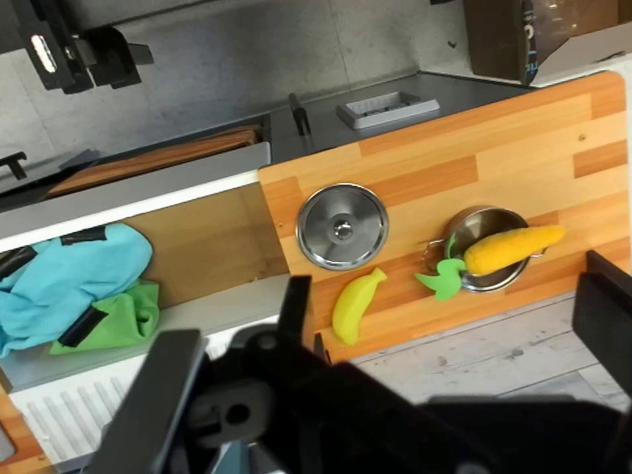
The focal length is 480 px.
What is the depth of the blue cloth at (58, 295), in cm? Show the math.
Physical size ≈ 9.5 cm
Edge pixels: (36, 243), (71, 325)
Size in pixels = √((71 − 36)² + (325 − 243)²) = 89 px
Depth = focal length × physical size / size in pixels = 480 × 9.5 / 89 = 51.2 cm
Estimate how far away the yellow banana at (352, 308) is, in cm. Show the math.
Physical size ≈ 7.9 cm
Edge pixels: (338, 338), (369, 273)
Size in pixels = √((369 − 338)² + (338 − 273)²) = 72 px
Depth = focal length × physical size / size in pixels = 480 × 7.9 / 72 = 52.7 cm
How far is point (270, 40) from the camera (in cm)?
97.4
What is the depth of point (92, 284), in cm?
52.0
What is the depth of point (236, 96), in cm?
100.2
